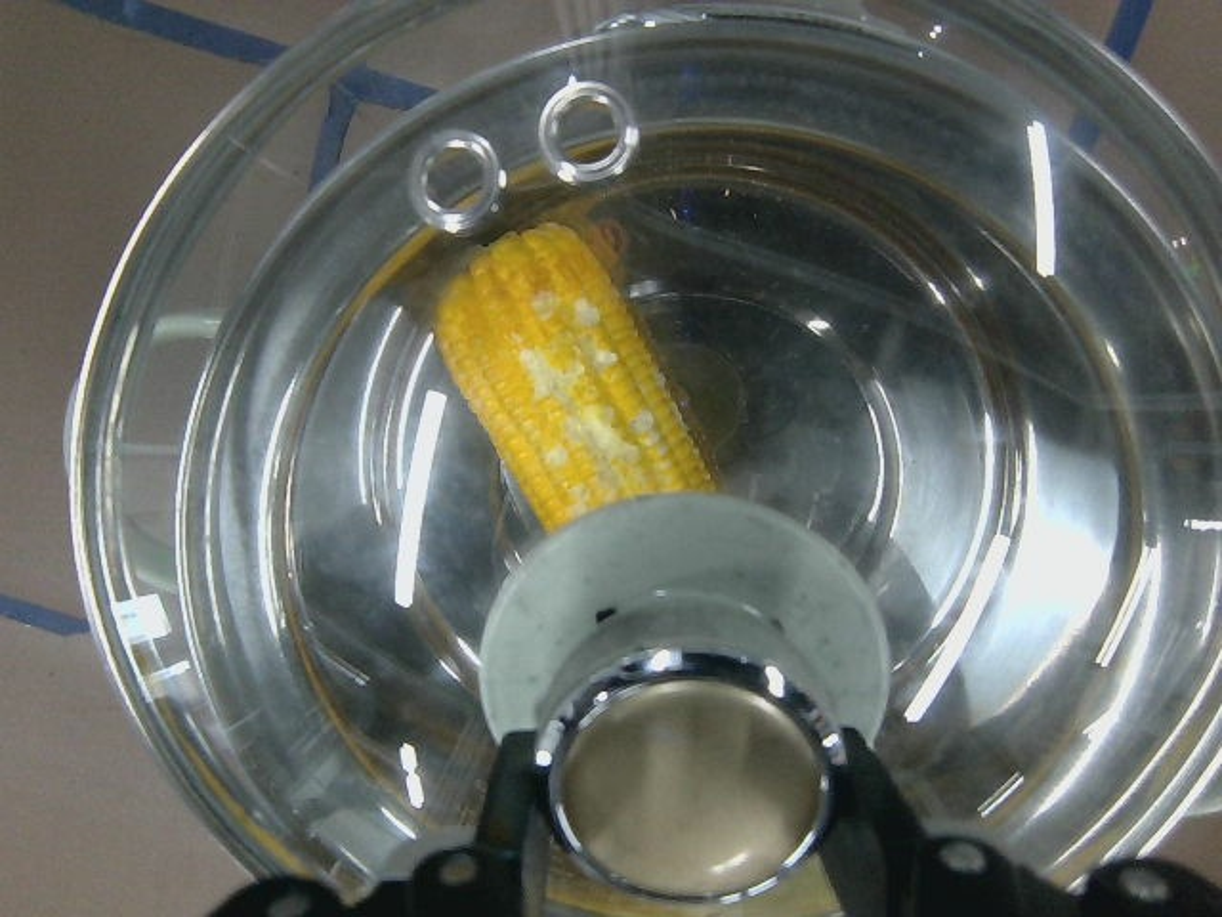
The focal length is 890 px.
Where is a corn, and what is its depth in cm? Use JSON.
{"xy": [554, 367], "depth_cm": 22.3}
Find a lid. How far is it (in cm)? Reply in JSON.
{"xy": [888, 253], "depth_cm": 24.1}
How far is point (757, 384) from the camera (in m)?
0.28
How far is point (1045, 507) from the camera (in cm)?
24.3
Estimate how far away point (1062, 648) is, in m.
0.23
